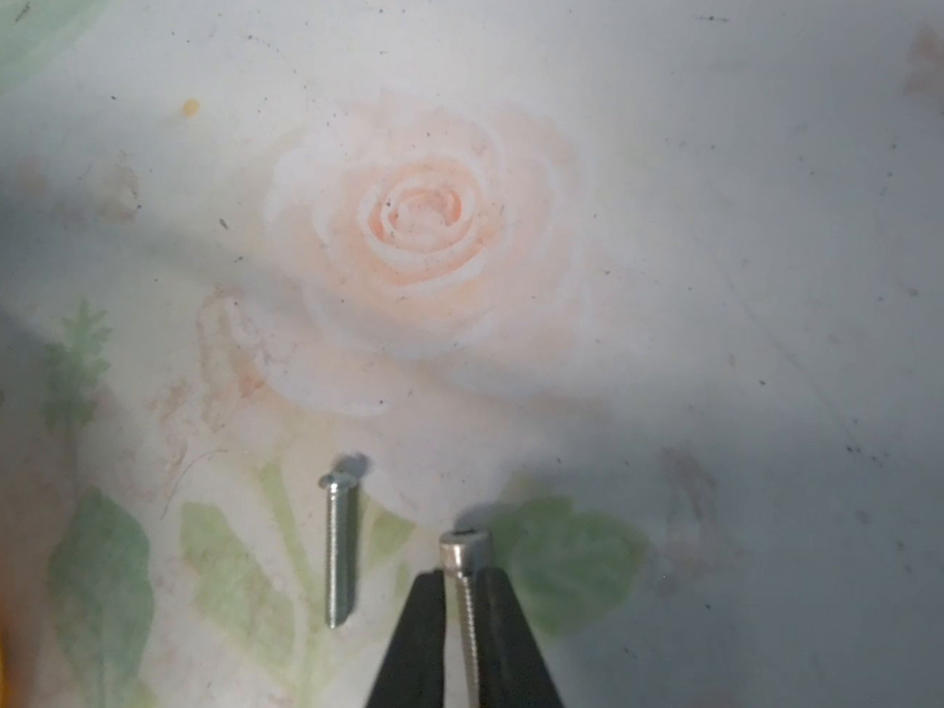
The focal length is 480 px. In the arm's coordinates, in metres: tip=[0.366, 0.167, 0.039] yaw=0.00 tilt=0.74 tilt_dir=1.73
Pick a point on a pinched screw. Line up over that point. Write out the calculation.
Pinched screw: pixel (467, 549)
Going straight down, the gripper lands at: (464, 564)
Offset right in the picture ≈ 0.001 m
Offset up in the picture ≈ 0.003 m
Picture right, in the arm's axes = (cos(yaw), sin(yaw)) = (cos(0.00), sin(0.00)) = (1.000, 0.000)
Picture up, in the arm's axes = (-sin(yaw), cos(yaw)) = (0.000, 1.000)
Move = offset right * picture right + offset up * picture up = 0.001 * (1.000, 0.000) + 0.003 * (0.000, 1.000) = (0.001, 0.003) m
New position = tip + move = (0.366, 0.167) + (0.001, 0.003) = (0.367, 0.170) m
Distance to move = sqrt(0.001^2 + 0.003^2) = 0.003 m
Lined up before moving (within 0.02 m)? 0.003 < 0.02, so yes
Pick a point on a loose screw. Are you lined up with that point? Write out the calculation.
Loose screw: pixel (338, 546)
Going straight down, the gripper lands at: (464, 564)
Offset right in the picture ≈ -0.033 m
Offset up in the picture ≈ 0.002 m
Picture right, in the arm's axes = (cos(yaw), sin(yaw)) = (cos(0.00), sin(0.00)) = (1.000, 0.000)
Picture up, in the arm's axes = (-sin(yaw), cos(yaw)) = (0.000, 1.000)
Move = offset right * picture right + offset up * picture up = -0.033 * (1.000, 0.000) + 0.002 * (0.000, 1.000) = (-0.033, 0.002) m
New position = tip + move = (0.366, 0.167) + (-0.033, 0.002) = (0.333, 0.169) m
Distance to move = sqrt((-0.033)^2 + 0.002^2) = 0.033 m
Lined up (within 0.02 m)? 0.033 >= 0.02, so no
